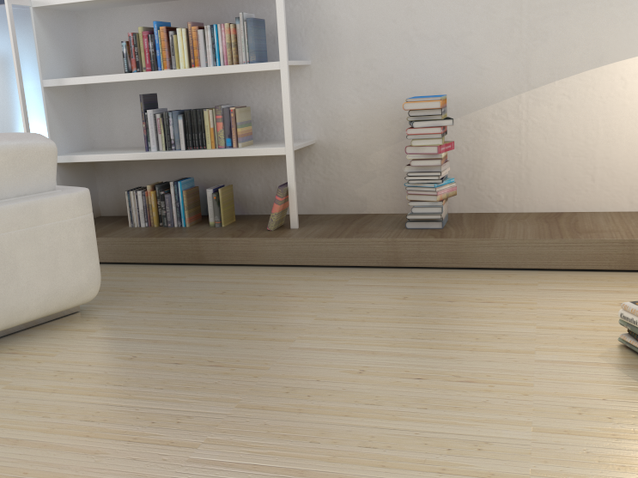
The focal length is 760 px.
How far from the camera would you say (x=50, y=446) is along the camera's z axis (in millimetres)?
2177

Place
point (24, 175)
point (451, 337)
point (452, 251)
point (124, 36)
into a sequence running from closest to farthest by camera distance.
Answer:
point (451, 337), point (24, 175), point (452, 251), point (124, 36)

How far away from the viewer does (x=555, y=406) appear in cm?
229

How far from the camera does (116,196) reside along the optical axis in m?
5.18

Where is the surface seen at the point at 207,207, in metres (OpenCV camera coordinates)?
(-0.74, -0.21, 5.01)

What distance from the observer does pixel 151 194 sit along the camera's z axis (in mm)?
4656

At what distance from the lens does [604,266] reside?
12.2 feet

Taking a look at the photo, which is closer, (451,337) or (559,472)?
(559,472)

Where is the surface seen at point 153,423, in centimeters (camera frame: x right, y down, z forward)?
(-51, 57, 230)

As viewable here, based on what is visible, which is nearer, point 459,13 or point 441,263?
point 441,263

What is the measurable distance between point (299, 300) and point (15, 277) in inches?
49.2

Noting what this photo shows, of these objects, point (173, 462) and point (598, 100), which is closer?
point (173, 462)

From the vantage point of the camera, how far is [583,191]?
4355 millimetres

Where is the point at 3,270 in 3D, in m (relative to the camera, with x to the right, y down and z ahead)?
(-1.30, 0.13, 3.08)

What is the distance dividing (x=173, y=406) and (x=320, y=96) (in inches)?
105

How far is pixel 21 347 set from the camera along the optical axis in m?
3.07

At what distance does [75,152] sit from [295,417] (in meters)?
3.23

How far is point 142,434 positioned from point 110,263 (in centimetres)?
242

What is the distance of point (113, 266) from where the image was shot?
4.43 m

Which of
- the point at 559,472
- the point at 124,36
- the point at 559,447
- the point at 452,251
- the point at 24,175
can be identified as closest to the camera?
the point at 559,472

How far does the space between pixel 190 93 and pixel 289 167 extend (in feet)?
3.32

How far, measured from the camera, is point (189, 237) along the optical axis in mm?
4316

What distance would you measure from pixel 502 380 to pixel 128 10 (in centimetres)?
354
